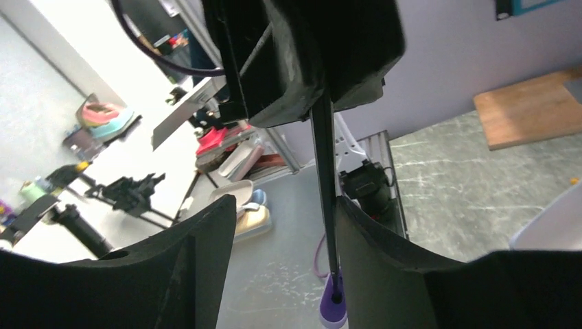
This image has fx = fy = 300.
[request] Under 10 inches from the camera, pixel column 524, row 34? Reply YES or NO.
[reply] NO
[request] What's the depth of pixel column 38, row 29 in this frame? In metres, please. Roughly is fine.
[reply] 2.59 metres, roughly.
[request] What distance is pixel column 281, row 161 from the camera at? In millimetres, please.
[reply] It's about 1044 millimetres away.
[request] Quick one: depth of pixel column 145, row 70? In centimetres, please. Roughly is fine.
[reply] 338 centimetres, roughly.
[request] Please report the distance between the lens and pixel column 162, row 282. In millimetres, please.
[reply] I'd say 70 millimetres.
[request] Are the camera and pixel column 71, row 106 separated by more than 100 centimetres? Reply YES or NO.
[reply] YES
